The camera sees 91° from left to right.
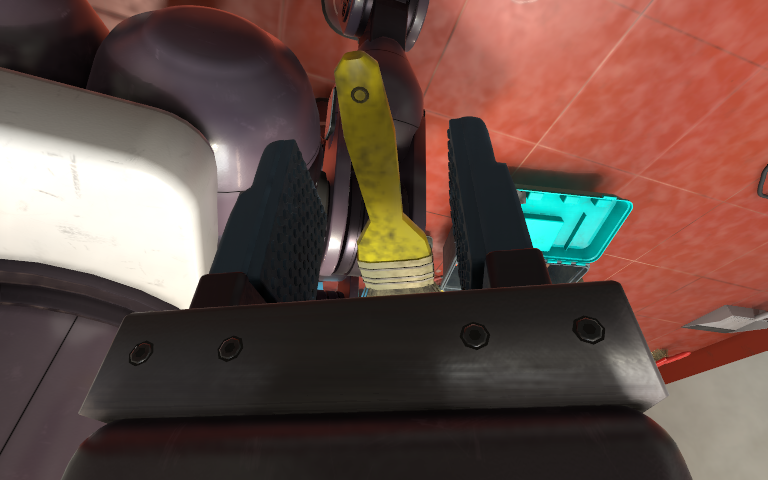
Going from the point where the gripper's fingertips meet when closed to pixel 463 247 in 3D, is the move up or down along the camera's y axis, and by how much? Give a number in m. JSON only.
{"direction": "down", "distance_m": 0.024}

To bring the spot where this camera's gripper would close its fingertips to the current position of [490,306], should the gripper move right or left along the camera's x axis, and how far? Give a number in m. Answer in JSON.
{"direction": "right", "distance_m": 0.020}

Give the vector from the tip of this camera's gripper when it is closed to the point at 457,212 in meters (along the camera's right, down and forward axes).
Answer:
(0.021, 0.015, -0.027)

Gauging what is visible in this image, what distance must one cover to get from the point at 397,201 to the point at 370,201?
0.01m

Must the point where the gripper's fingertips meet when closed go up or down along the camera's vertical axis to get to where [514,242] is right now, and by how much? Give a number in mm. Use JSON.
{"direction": "down", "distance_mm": 23}

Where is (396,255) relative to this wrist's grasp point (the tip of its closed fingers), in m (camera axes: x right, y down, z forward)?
(0.008, 0.031, 0.069)

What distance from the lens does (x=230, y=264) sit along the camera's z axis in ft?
0.29

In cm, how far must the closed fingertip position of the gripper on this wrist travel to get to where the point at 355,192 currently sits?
17.9

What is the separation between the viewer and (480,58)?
2.386 feet

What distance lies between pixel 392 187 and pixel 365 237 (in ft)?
0.12

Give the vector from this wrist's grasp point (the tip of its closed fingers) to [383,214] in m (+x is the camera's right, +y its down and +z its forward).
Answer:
(0.001, 0.011, 0.046)

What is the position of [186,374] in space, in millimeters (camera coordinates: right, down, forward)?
(-35, 24, 66)

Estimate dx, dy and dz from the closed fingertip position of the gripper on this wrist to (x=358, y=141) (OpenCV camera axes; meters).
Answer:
(-0.008, -0.015, 0.014)

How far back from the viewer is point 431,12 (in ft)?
2.18

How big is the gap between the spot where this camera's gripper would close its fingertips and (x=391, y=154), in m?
0.02

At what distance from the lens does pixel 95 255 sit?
224 millimetres

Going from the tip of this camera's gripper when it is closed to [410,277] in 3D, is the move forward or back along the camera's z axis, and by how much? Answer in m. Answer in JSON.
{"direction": "forward", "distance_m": 0.082}

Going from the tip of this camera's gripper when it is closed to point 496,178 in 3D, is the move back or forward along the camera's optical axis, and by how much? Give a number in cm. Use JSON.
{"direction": "back", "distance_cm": 3.7}

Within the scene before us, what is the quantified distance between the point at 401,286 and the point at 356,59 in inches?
5.18

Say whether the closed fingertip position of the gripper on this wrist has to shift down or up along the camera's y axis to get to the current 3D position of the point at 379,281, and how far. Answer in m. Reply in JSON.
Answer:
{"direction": "down", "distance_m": 0.046}
